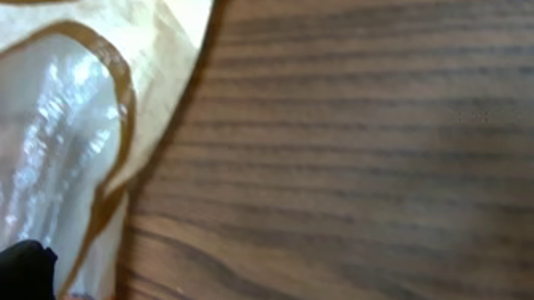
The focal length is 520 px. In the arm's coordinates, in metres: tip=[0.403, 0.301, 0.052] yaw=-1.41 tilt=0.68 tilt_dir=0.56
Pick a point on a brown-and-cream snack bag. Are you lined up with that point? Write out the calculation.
Brown-and-cream snack bag: at (40, 55)
Going straight down, the gripper lands at: (386, 239)
Offset right in the picture ~ -0.112 m
Offset up in the picture ~ 0.058 m
Picture right, in the arm's axes = (cos(yaw), sin(yaw)) = (cos(-1.41), sin(-1.41)) = (0.160, -0.987)
Picture up, in the arm's axes = (-sin(yaw), cos(yaw)) = (0.987, 0.160)
Move = offset right * picture right + offset up * picture up = -0.112 * (0.160, -0.987) + 0.058 * (0.987, 0.160) = (0.039, 0.120) m
New position = tip + move = (0.403, 0.301) + (0.039, 0.120) = (0.442, 0.421) m
Distance to move = sqrt(0.039**2 + 0.120**2) = 0.126 m
Lined up (within 0.02 m)? 0.126 >= 0.02, so no
